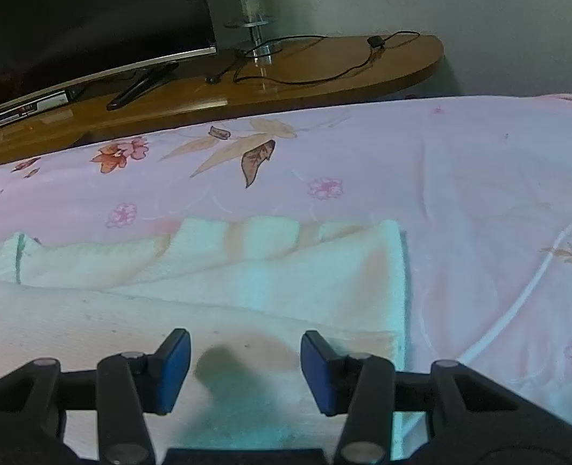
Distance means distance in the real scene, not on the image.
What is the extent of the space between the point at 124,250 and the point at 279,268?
0.108 metres

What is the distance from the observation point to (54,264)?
0.817 feet

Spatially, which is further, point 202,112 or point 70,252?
point 202,112

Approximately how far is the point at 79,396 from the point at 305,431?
0.096 m

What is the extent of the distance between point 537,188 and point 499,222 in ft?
0.197

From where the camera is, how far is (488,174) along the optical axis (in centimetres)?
27.4

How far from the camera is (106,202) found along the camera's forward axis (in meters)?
0.305

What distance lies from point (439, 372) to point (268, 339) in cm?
10.8

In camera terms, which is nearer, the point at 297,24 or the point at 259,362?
the point at 259,362

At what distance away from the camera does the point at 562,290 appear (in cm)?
18.6

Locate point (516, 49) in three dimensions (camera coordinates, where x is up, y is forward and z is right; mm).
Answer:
(510, 905, 654)

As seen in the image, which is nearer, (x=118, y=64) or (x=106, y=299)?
(x=106, y=299)

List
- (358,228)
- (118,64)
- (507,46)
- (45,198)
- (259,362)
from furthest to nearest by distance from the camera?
(507,46) → (118,64) → (45,198) → (358,228) → (259,362)

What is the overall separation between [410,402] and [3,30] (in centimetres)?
103.9

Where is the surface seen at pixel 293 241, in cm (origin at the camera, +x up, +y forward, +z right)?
(-0.5, 23.6, 0.4)

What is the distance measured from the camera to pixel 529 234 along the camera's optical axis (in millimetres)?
223

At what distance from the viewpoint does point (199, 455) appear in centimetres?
5.5

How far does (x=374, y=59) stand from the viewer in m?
0.769

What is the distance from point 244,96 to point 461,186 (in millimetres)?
495

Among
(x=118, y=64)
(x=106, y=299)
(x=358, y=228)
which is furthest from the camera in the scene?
(x=118, y=64)

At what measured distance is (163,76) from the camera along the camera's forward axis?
0.811 metres

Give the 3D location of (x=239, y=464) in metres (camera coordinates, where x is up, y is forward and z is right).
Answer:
(-0.035, 0.054, -0.007)

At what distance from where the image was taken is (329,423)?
5.85 inches
